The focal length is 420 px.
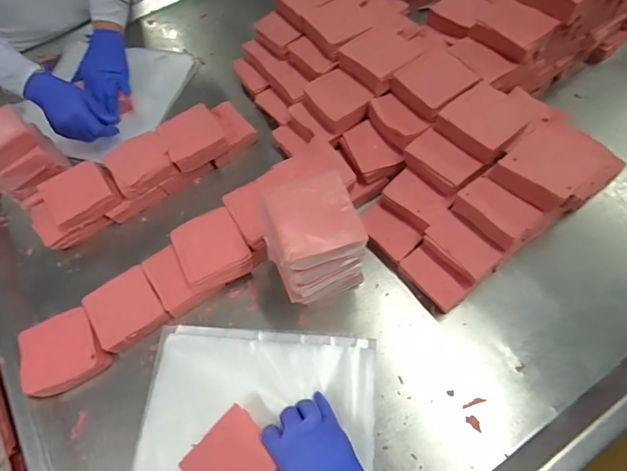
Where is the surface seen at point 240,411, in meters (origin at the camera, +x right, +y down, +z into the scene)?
(-0.088, 0.211, 0.501)

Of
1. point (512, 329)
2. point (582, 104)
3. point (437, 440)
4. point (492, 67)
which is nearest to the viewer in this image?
point (437, 440)

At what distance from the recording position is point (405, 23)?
73.0cm

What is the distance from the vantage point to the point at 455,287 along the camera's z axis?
54.9cm

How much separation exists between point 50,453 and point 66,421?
3.7cm

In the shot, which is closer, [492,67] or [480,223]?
[480,223]

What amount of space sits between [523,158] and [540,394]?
0.291 m

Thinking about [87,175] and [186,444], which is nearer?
[186,444]

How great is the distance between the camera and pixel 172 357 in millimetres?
562

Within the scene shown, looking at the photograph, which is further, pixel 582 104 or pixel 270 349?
pixel 582 104

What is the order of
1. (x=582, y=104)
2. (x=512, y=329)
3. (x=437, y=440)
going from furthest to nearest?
1. (x=582, y=104)
2. (x=512, y=329)
3. (x=437, y=440)

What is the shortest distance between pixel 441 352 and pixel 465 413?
0.075 metres

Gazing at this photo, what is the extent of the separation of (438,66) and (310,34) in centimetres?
22.3

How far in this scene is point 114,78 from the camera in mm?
777

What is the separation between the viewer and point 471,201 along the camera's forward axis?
521 mm

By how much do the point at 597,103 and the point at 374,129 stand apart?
41.5 cm

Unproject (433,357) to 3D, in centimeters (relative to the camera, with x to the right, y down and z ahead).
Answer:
(15.5, 15.8, 54.0)

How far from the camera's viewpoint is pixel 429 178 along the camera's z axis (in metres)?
0.575

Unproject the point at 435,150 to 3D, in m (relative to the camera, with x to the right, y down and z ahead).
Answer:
(0.169, -0.117, 0.574)

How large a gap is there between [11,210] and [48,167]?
0.413 ft

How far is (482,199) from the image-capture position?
1.706 feet

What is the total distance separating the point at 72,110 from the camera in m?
0.672

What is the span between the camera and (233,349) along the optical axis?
561 millimetres
